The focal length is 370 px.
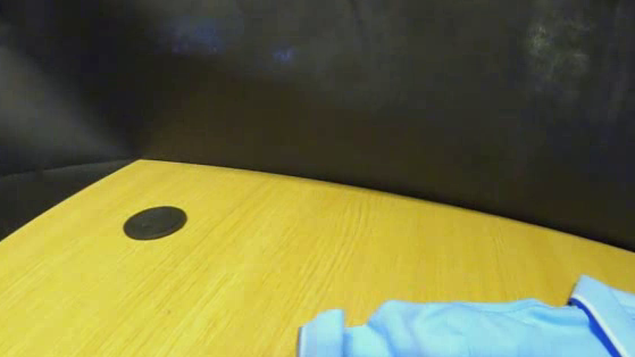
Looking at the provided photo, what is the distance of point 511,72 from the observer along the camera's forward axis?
25.3 cm

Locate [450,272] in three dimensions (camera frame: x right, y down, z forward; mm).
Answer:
(89, 67, 222)

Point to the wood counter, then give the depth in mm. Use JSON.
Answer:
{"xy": [90, 356], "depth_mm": 131}

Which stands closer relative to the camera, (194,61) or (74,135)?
(194,61)

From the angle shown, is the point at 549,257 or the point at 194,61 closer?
the point at 549,257

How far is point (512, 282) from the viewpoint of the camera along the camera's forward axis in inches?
8.50

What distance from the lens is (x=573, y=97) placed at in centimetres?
24.5

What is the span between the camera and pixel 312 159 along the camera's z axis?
0.329 meters

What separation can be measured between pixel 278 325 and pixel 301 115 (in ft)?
0.675

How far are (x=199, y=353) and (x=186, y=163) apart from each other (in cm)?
26.4

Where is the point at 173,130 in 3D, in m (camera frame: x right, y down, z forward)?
(-0.142, -0.062, 0.345)

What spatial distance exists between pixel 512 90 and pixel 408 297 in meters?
0.205

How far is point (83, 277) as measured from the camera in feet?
0.614

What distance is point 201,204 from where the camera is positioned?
28.7 cm

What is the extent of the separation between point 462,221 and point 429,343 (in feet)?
0.534

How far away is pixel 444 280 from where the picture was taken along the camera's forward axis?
0.213 meters

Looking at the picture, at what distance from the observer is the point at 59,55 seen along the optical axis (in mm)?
319

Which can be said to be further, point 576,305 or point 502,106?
point 502,106
